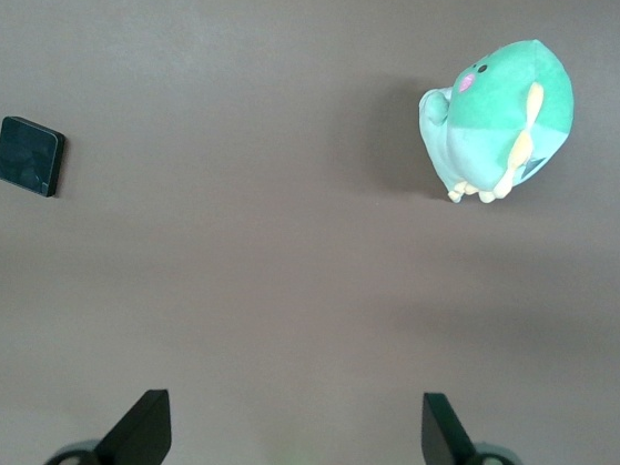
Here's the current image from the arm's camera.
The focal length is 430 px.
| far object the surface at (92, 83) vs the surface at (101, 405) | surface at (101, 405) |
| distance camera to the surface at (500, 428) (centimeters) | 59.7 |
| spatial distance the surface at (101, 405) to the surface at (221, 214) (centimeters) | 36.2 |
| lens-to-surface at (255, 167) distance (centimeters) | 55.1 |
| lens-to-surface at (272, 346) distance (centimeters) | 60.5 |
